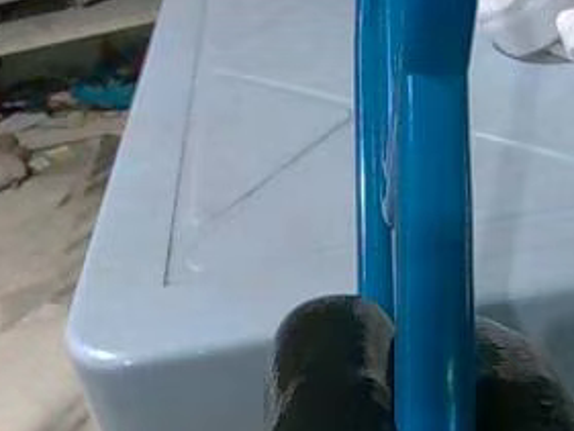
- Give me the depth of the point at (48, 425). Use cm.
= 133.1
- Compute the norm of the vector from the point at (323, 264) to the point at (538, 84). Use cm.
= 12.8
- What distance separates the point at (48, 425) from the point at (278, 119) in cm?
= 112.9
